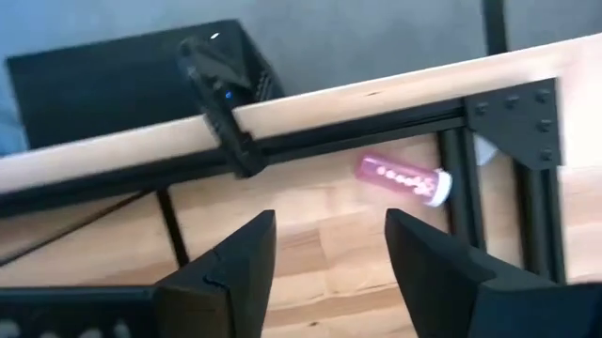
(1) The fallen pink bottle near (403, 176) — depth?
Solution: 23.4 cm.
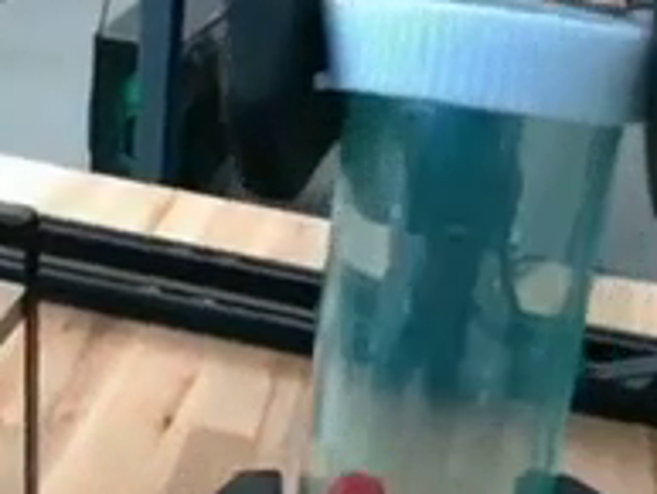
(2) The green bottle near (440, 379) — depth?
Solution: 9.3 cm.
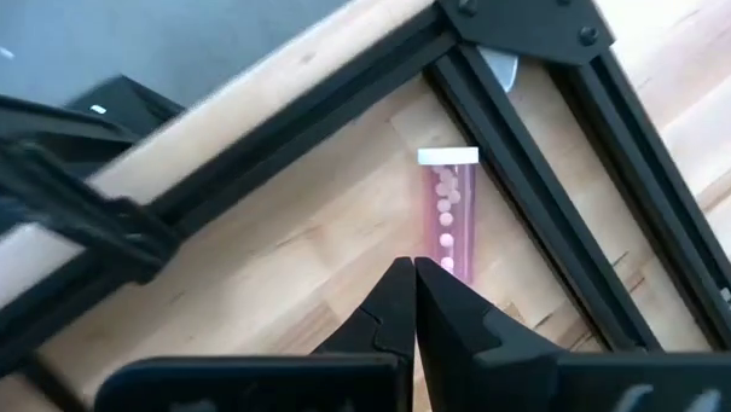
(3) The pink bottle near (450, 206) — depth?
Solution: 18.8 cm.
